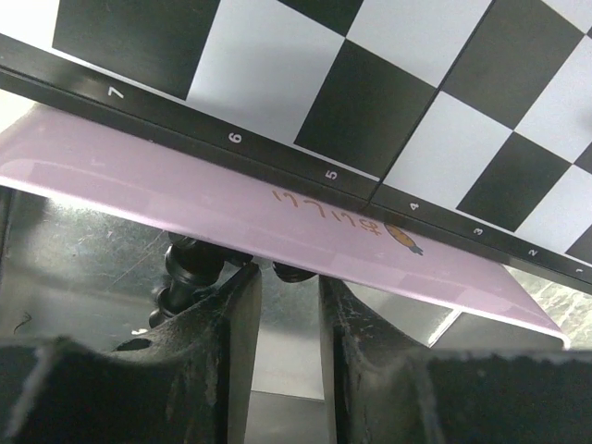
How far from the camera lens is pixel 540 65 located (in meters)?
0.116

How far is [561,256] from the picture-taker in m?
0.164

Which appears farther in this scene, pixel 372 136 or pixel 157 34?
pixel 372 136

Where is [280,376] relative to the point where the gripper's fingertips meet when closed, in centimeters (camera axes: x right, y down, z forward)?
(-0.5, 5.8, 4.8)

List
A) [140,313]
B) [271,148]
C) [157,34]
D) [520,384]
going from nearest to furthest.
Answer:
[520,384] < [157,34] < [271,148] < [140,313]

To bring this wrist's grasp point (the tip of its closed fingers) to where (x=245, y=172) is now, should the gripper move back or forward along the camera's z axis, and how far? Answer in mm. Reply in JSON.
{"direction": "back", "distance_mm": 30}

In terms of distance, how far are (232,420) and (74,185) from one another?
63mm

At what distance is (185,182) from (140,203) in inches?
0.67

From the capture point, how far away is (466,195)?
0.138 meters

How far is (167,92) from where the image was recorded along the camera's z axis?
0.103 meters

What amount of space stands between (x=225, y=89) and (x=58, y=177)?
0.046 metres

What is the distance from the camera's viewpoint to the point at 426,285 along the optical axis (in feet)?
0.384

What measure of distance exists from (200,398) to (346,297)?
0.168ft

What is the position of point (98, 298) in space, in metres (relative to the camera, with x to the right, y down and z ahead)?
(-0.074, 0.029, 0.151)

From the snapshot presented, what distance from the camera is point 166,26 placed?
0.095 m

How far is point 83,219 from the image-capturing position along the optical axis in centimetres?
13.1

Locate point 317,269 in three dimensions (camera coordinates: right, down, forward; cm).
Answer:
(0.5, 1.2, 9.8)

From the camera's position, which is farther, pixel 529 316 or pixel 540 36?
pixel 529 316

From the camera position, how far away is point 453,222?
0.144 metres

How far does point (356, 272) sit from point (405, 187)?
0.042m

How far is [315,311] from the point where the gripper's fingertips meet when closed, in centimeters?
3.6

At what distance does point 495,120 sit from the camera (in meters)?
0.123

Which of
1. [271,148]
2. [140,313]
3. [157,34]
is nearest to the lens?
[157,34]

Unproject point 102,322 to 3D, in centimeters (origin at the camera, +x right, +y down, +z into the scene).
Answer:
(-7.6, 4.0, 15.8)

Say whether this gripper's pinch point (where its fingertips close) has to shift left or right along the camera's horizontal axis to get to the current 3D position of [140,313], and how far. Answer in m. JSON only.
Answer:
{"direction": "left", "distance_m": 0.059}

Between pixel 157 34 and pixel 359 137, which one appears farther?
pixel 359 137

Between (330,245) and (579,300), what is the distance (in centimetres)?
18.0
